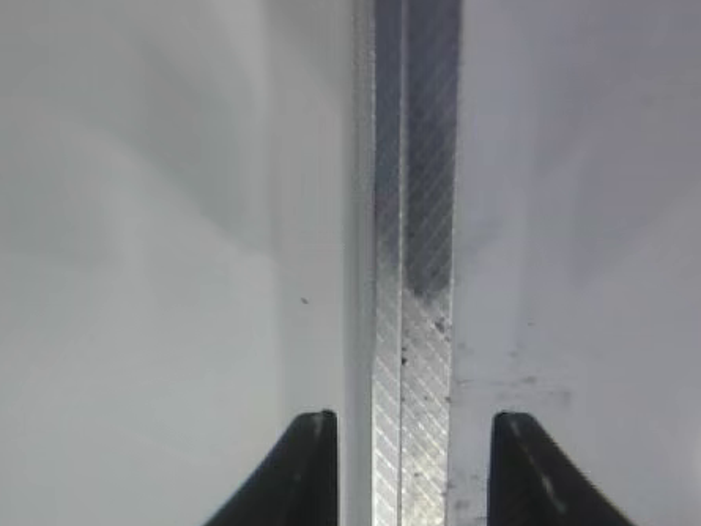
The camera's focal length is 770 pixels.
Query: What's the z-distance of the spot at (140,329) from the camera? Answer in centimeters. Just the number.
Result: 14.8
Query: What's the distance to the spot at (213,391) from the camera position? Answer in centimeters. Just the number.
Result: 15.4
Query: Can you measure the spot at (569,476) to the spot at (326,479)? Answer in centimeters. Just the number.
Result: 3.1
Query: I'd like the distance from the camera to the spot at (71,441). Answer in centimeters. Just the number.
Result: 15.3
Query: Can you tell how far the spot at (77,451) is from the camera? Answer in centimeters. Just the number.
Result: 15.4
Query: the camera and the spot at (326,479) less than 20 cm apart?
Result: Yes
